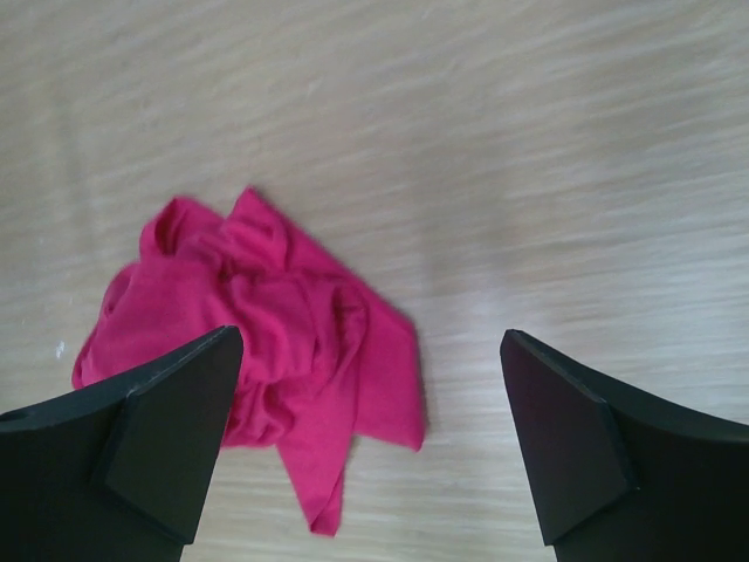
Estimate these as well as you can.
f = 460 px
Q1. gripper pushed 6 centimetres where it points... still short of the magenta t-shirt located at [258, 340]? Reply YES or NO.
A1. YES

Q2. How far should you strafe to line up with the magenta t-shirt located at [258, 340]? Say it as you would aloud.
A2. eight centimetres to the left

